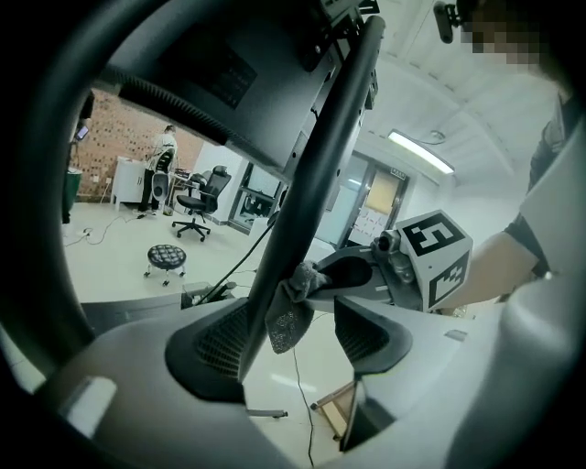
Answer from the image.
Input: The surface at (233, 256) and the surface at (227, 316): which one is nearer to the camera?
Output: surface at (227, 316)
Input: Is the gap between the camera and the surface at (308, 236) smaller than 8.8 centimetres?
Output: no
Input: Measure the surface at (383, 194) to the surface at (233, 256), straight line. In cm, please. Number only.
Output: 323.5
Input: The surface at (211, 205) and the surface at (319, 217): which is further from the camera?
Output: surface at (211, 205)
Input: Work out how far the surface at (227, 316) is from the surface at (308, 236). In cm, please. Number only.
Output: 10.7
